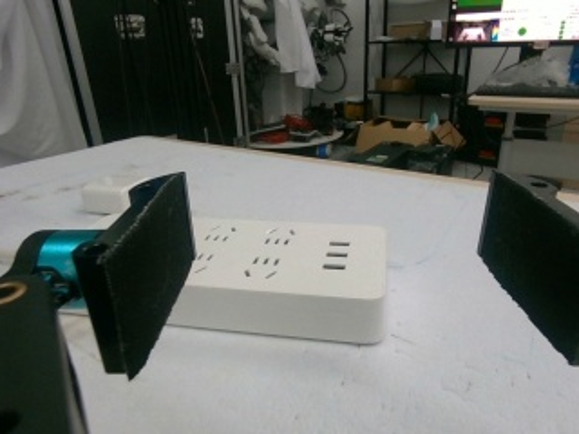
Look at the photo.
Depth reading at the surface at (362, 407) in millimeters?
171 millimetres
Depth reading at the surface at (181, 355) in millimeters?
207 millimetres
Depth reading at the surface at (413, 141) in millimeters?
2460 millimetres
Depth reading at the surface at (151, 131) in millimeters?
1890 millimetres
